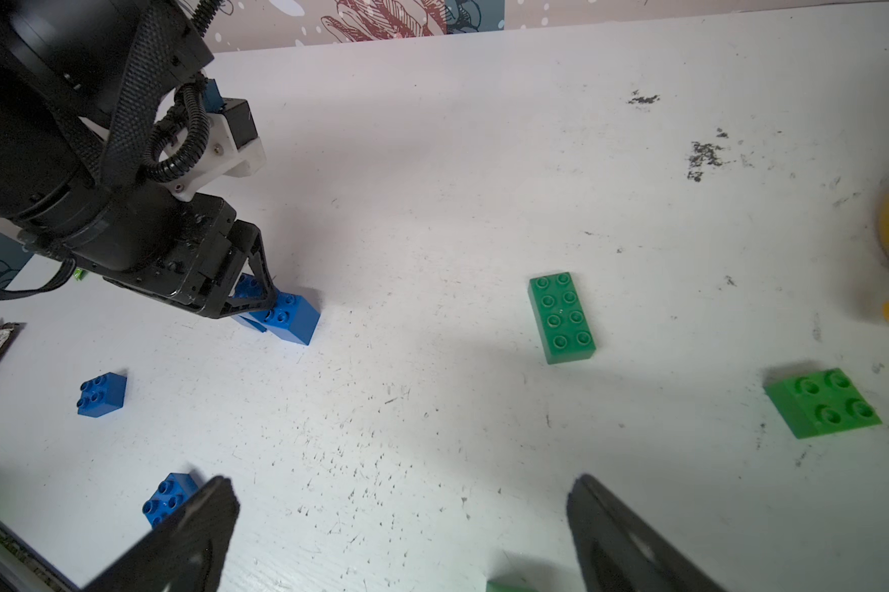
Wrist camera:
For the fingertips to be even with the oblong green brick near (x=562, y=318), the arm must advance 16.6 centimeters.
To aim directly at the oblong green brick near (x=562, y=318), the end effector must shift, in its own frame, down.
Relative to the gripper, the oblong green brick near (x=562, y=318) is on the right.
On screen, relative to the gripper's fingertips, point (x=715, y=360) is higher.
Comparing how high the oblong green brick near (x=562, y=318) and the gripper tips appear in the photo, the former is higher.
